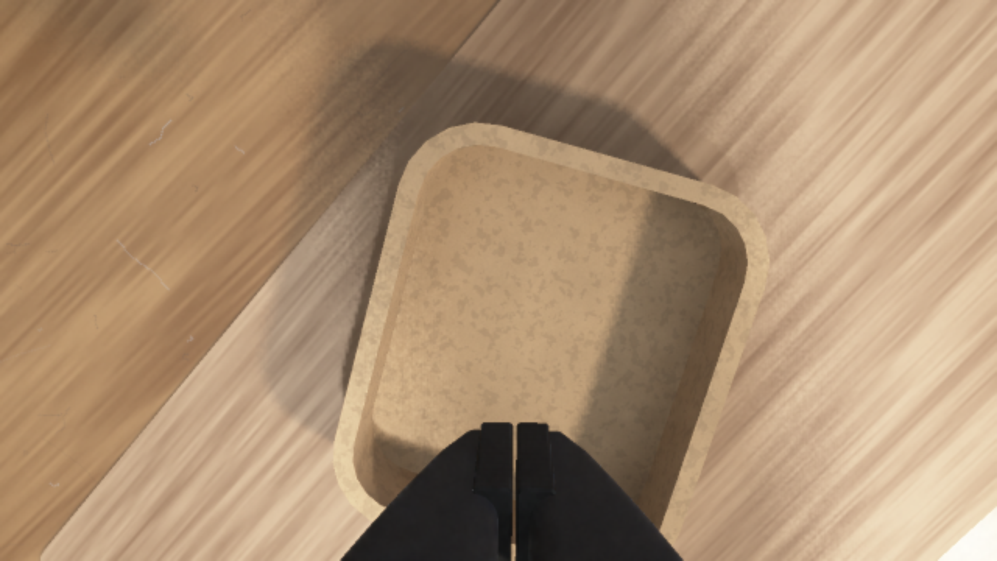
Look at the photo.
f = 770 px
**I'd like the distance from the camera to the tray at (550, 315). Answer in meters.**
0.286 metres

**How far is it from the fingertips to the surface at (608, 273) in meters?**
0.133 metres

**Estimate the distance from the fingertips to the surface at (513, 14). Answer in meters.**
0.171 metres

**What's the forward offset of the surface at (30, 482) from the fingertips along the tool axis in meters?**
0.133 metres

